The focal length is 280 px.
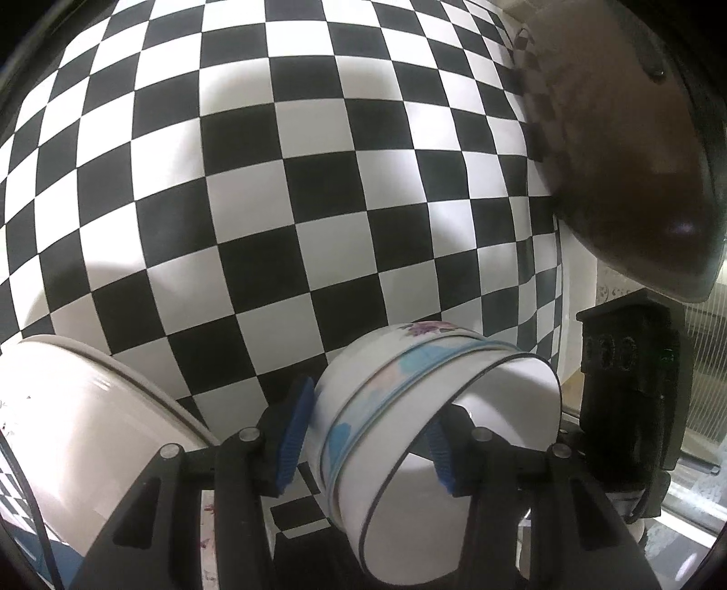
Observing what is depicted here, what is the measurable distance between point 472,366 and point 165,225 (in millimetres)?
154

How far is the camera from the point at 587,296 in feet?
1.003

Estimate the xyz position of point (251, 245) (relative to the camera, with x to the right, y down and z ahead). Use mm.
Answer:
(-59, -32, 135)

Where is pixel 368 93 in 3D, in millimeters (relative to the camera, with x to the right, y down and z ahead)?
(2, -136, 140)

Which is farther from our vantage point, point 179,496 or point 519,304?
point 519,304

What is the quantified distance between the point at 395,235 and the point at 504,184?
0.388 feet

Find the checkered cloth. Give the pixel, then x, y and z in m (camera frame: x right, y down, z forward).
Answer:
(273, 182), at (-0.049, -0.066, 0.132)

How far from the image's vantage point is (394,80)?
14.4 centimetres

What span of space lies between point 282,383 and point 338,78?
192 mm

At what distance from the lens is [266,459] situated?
0.218 feet

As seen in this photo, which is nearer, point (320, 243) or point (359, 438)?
point (359, 438)

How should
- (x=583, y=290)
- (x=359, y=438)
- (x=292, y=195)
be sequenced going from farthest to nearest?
(x=583, y=290) > (x=292, y=195) > (x=359, y=438)

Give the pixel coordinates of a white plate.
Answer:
(82, 418)

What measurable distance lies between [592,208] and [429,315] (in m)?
0.203

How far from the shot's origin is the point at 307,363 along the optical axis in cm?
16.0

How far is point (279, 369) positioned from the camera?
0.153 m

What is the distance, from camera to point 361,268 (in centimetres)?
16.2

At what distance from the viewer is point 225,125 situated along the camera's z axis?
0.373ft

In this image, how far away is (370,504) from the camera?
0.063 metres
